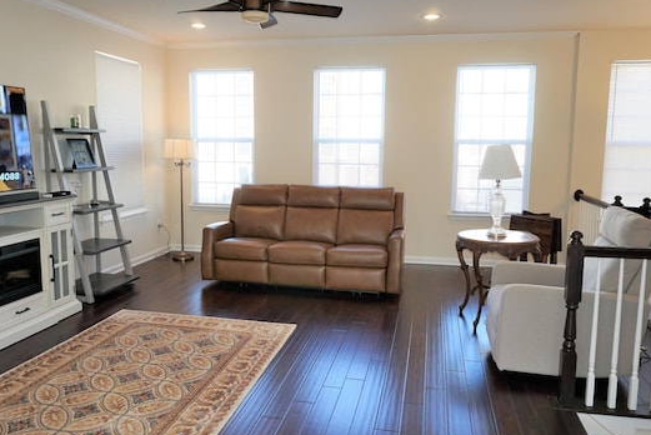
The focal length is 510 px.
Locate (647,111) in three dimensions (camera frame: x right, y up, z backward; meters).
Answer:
(3.52, 1.15, -5.65)

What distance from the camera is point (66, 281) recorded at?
14.0 feet

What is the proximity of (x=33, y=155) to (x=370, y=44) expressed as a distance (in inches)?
151

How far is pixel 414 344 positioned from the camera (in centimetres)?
377

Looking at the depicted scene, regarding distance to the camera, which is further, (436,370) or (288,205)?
(288,205)

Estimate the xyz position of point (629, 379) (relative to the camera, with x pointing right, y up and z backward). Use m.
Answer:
(1.88, -1.00, -3.19)

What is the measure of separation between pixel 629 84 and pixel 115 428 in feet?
19.3

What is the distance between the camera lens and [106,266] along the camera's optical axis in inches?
218

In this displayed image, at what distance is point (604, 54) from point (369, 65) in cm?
255

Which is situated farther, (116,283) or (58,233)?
(116,283)

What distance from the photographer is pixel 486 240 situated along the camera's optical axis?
3999 millimetres

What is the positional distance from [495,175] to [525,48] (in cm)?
234

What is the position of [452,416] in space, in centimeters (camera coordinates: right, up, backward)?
(68, -107, -275)

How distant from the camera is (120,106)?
573 centimetres

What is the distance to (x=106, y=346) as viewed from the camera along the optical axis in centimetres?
360

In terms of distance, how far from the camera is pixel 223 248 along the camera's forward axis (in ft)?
16.7

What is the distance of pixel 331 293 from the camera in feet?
16.6

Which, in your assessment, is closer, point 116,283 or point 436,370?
point 436,370

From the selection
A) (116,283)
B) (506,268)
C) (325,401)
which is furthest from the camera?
(116,283)

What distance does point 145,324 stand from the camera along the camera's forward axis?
4.06 meters

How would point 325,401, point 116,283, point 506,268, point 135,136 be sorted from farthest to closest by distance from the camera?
point 135,136 → point 116,283 → point 506,268 → point 325,401

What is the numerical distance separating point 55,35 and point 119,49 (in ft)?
3.22

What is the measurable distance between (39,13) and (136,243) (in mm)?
2687
